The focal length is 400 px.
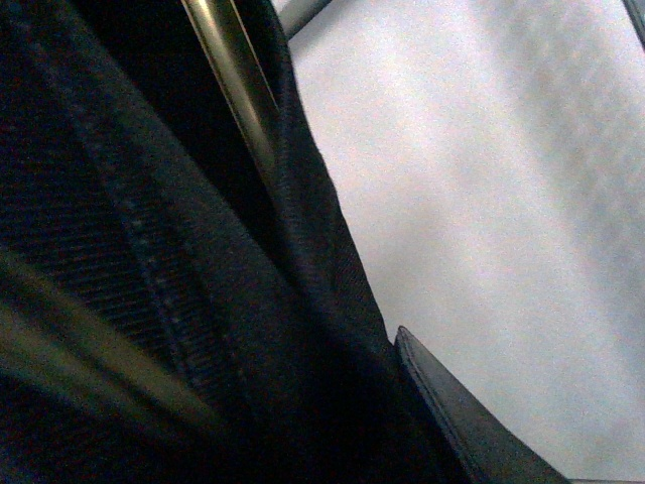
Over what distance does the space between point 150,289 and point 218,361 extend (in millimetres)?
15

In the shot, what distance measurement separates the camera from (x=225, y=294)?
0.07 meters

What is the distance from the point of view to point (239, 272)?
67 mm

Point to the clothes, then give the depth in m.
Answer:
(152,252), 0.062 m

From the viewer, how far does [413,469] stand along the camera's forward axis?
0.07m

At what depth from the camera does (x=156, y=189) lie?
0.210 feet

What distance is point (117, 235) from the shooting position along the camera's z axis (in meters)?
0.06

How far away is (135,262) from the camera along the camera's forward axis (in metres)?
0.06

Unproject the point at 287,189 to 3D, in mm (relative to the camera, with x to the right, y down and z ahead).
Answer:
(-7, -12, 80)

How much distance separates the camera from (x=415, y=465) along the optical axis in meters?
0.07

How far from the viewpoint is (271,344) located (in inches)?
2.64

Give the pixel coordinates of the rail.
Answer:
[231, 72]

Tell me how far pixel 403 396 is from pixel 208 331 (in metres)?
0.04

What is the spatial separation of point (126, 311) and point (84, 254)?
0.01 meters

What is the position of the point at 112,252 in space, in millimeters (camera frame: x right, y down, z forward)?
(-32, 1, 62)
